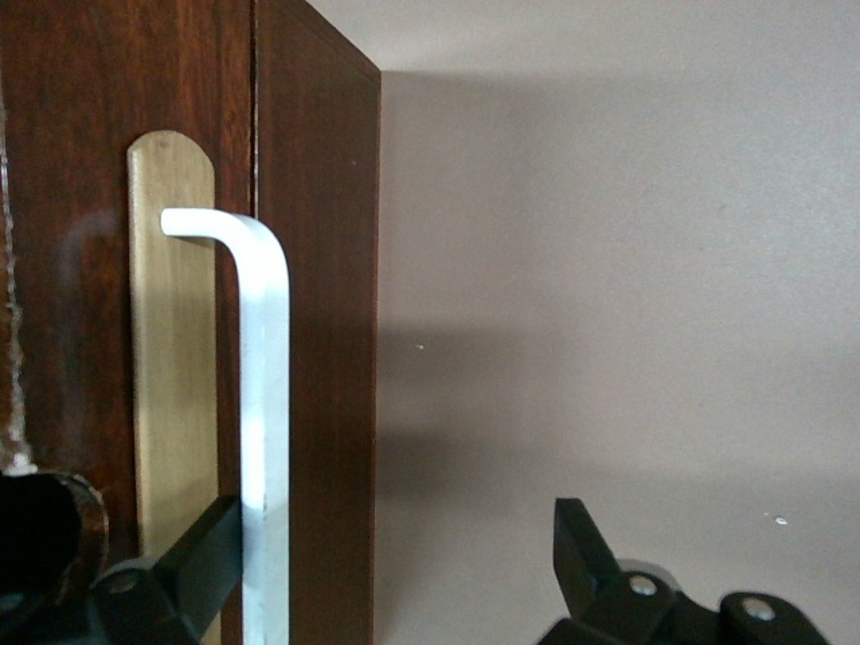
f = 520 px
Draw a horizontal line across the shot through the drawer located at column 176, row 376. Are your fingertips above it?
No.

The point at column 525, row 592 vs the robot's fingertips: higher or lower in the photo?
In the photo, the point at column 525, row 592 appears lower than the robot's fingertips.

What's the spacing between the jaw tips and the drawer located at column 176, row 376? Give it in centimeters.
The fingertips are 8.2 centimeters from the drawer located at column 176, row 376.

